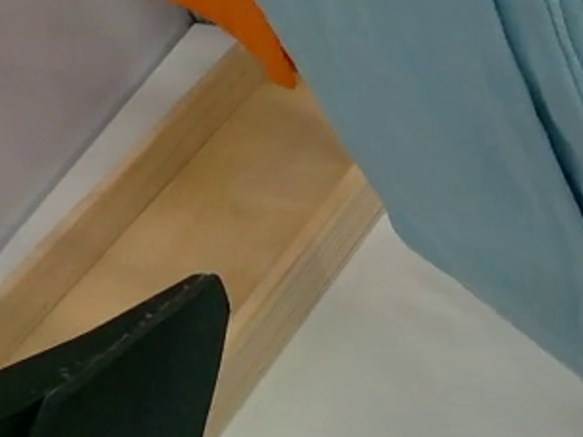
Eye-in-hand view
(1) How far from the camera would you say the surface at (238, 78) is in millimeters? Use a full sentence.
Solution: The surface at (238, 78) has a depth from the camera of 778 millimetres.
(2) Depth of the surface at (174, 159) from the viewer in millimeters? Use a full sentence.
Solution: The z-distance from the camera to the surface at (174, 159) is 749 millimetres.
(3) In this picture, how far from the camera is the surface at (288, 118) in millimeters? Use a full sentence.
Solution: The range from the camera to the surface at (288, 118) is 746 millimetres.
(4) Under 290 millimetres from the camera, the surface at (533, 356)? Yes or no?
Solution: No.
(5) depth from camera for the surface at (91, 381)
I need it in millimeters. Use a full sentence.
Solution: The range from the camera to the surface at (91, 381) is 99 millimetres.
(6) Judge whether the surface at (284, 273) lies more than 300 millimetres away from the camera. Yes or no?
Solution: Yes.
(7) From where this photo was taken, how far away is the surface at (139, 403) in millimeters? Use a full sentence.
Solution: The camera is separated from the surface at (139, 403) by 113 millimetres.
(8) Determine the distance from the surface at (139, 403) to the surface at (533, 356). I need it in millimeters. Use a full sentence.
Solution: The distance of the surface at (139, 403) from the surface at (533, 356) is about 438 millimetres.
